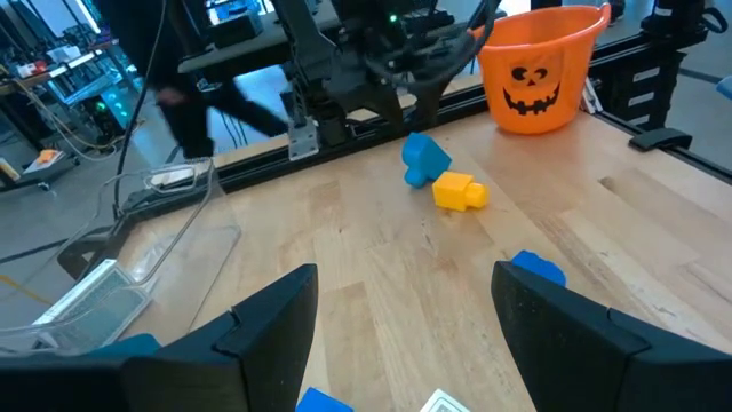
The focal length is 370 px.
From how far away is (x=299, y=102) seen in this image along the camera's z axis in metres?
0.588

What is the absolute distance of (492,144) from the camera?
528 millimetres

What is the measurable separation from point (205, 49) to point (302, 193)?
64.9 cm

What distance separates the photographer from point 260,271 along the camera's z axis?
0.435m

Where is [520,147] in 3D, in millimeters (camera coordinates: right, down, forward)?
(208, -86, 506)

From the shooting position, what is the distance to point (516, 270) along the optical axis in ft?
0.321

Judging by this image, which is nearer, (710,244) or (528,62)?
(710,244)

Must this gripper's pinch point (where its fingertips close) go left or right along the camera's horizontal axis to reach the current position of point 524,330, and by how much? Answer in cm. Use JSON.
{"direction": "right", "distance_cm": 2.7}

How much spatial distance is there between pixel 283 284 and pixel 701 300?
0.335 m

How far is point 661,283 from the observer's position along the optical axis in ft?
0.972

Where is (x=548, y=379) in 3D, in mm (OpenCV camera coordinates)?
(38, 36, 78)

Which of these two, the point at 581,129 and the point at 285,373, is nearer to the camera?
the point at 285,373

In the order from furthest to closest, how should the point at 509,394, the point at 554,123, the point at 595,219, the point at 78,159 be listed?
1. the point at 78,159
2. the point at 554,123
3. the point at 595,219
4. the point at 509,394

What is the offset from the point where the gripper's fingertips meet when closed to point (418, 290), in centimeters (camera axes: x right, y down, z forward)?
(3.7, 5.8, 24.5)

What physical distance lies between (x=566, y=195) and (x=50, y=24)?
5.524 meters

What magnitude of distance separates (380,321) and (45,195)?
169.26 inches

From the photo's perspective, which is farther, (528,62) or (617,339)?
(528,62)

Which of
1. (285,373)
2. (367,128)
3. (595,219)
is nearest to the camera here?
(285,373)

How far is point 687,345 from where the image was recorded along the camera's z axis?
6.0 centimetres

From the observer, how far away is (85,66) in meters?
4.147

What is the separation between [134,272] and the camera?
0.497 metres

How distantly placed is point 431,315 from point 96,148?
4.791 m

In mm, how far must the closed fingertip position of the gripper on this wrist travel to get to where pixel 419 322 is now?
233

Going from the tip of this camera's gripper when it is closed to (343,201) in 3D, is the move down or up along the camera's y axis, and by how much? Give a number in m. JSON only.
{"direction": "up", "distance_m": 0.030}

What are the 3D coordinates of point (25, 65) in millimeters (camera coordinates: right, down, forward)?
(-3355, -1406, 3589)

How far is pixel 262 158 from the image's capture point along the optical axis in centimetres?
64.5

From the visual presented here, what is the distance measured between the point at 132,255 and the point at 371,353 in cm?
41.3
